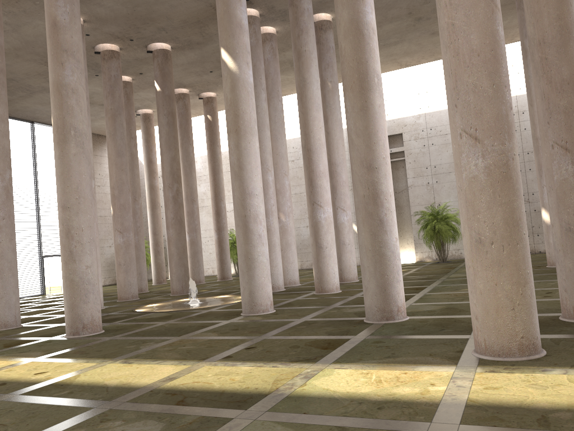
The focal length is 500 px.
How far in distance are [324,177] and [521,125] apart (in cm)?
1510

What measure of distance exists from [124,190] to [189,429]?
16803mm

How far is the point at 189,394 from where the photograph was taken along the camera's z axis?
5.86m

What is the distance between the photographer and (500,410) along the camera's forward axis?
4461 mm

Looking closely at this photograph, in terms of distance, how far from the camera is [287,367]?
674cm

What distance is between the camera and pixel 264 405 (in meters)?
5.21

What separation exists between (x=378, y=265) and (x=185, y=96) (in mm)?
20183

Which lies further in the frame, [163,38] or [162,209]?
[162,209]

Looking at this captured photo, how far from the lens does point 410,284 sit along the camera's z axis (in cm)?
1622

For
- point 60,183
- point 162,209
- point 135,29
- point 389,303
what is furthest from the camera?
point 162,209

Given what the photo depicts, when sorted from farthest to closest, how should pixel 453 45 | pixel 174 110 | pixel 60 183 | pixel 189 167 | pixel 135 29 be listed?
1. pixel 189 167
2. pixel 174 110
3. pixel 135 29
4. pixel 60 183
5. pixel 453 45

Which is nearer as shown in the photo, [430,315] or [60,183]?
[430,315]

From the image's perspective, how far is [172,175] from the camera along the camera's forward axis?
20558 millimetres

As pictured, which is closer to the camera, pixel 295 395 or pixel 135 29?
pixel 295 395

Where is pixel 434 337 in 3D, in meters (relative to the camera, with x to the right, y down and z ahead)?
(2.30, 1.91, 7.77)

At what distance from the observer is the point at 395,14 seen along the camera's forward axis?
2011 centimetres

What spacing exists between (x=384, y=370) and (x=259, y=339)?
3.30m

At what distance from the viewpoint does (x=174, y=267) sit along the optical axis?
20.3 metres

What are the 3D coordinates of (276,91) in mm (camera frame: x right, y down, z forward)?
(-443, -5027, 20127)

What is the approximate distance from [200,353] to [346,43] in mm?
6497

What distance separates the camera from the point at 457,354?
657 cm

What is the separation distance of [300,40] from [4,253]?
11.0 metres

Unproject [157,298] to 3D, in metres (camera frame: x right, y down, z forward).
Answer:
(-5.18, 3.30, 19.84)
